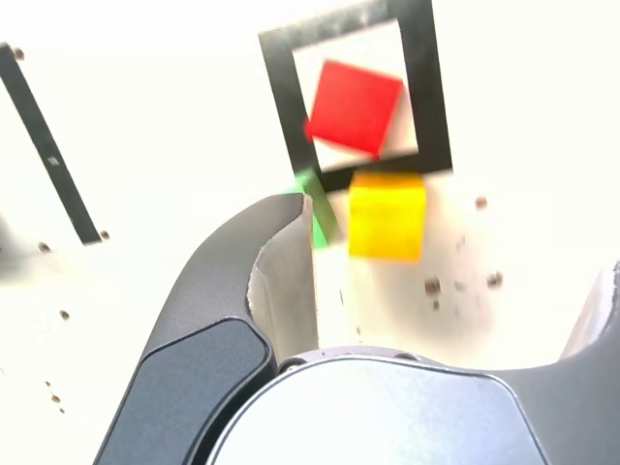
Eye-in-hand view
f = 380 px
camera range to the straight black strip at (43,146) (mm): 279
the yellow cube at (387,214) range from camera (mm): 204
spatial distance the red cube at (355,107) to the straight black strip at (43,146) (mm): 239
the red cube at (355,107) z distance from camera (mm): 188
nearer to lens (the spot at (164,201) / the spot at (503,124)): spot at (503,124)
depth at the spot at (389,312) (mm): 273
